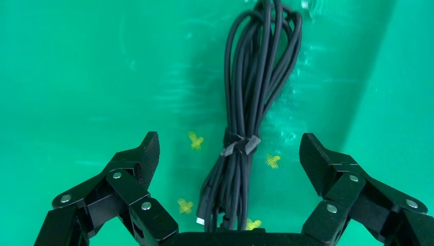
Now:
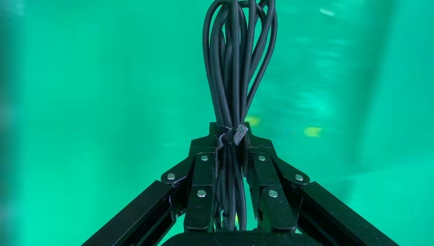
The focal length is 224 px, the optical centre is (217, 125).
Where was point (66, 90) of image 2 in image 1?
out of view
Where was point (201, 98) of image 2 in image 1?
[100, 99]
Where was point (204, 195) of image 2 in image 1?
on the gripper
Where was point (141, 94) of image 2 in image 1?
[10, 85]
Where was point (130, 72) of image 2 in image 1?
out of view
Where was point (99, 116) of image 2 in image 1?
out of view
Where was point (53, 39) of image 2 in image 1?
out of view
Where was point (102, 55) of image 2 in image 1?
out of view
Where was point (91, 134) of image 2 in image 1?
out of view
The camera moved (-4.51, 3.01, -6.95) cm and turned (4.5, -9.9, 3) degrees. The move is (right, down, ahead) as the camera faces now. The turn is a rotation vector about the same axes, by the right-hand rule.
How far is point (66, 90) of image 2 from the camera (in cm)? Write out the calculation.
Match in image 1: out of view, so can't triangulate
Depth ~ 31.5 cm
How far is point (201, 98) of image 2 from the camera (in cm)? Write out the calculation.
Match in image 1: (100, 99)
Lens distortion: small
With the camera's turn undone = (100, 99) rotated by (-4.5, 9.9, -3) degrees = (145, 123)
Shift in x = 145 - 201 = -56 px
Pixels from centre = 145 - 217 = -72 px
Depth = (focal length * move right - pixels from centre * move ahead) / shift = (224 * (-4.51) - (-72) * (-6.95)) / (-56) = (-1010.24 - 500.4) / (-56) = -1510.64 / (-56) = 27.0 cm
